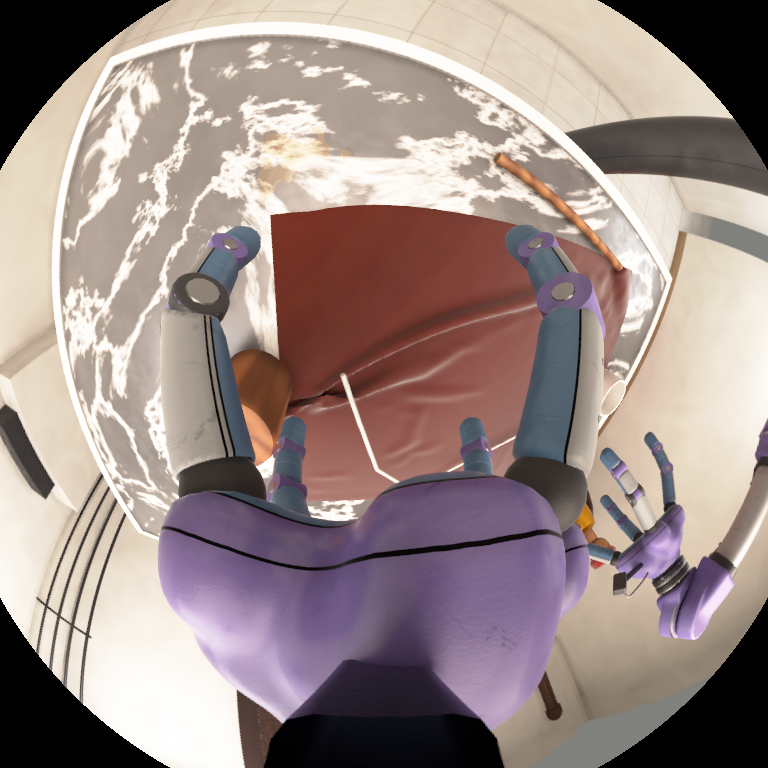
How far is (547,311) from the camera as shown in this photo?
2.79 inches

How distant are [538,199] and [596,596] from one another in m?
2.751

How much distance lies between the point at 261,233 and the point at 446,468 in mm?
462

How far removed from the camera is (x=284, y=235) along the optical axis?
23.5 cm

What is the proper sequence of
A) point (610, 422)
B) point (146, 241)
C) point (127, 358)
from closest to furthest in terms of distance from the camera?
point (146, 241), point (127, 358), point (610, 422)

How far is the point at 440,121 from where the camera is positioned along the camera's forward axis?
0.187m

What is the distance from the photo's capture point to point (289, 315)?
0.281 metres

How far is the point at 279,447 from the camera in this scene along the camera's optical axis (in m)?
0.189

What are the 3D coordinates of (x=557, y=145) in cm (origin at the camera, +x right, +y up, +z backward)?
(23.8, 32.7, -19.9)

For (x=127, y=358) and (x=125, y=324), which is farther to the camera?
(x=127, y=358)

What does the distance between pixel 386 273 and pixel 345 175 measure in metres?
0.121

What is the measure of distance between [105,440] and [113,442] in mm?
27

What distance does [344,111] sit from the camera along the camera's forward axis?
17.1 cm

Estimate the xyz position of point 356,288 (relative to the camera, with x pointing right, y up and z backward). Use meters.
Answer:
(-0.030, 0.106, -0.280)

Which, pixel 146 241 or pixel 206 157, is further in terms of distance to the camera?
pixel 146 241

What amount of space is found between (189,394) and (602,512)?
261.9 centimetres

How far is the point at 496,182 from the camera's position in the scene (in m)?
0.232

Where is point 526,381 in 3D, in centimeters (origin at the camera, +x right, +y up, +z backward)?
(23.3, 0.4, -39.0)

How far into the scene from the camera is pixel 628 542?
1165 mm

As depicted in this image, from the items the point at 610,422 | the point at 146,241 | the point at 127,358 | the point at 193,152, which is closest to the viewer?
the point at 193,152

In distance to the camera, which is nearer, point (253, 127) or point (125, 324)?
point (253, 127)

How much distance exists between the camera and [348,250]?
256mm
